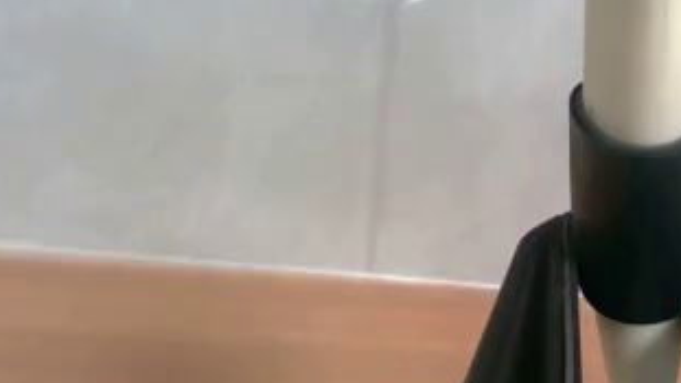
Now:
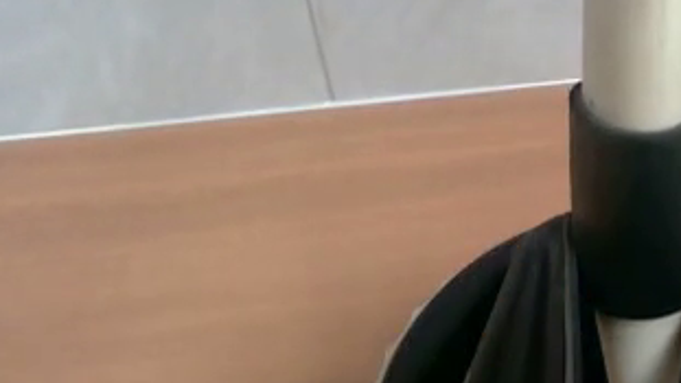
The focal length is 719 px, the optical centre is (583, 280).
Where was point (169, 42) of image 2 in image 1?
[249, 207]
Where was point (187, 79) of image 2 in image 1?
[252, 235]
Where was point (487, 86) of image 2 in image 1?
[495, 282]
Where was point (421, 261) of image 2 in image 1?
out of view
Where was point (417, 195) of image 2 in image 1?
[431, 381]
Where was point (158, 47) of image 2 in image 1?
[239, 208]
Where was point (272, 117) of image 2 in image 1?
[317, 280]
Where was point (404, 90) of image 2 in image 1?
[427, 273]
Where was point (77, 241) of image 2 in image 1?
[147, 376]
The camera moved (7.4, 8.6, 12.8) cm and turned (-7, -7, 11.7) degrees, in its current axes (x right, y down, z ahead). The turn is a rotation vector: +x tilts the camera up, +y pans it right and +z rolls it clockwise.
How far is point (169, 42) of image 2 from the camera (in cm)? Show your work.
In image 1: (249, 207)
Lens distortion: small
With the camera's turn undone = (249, 207) rotated by (7, 7, -11.7) degrees = (330, 182)
Parallax in x = 330 - 169 = 161 px
Pixels from centre = 330 - 583 = -253 px
Depth = (focal length * move right - pixels from centre * move ahead) / parallax = (719 * 7.4 - (-253) * 12.8) / 161 = (5320.6 - (-3238.4)) / 161 = 8559 / 161 = 53.2 cm
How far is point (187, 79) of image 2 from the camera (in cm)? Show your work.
In image 1: (252, 235)
Lens distortion: small
With the camera's turn undone = (252, 235) rotated by (7, 7, -11.7) degrees = (339, 208)
Parallax in x = 339 - 187 = 152 px
Pixels from centre = 339 - 583 = -244 px
Depth = (focal length * move right - pixels from centre * move ahead) / parallax = (719 * 7.4 - (-244) * 12.8) / 152 = (5320.6 - (-3123.2)) / 152 = 8443.8 / 152 = 55.6 cm
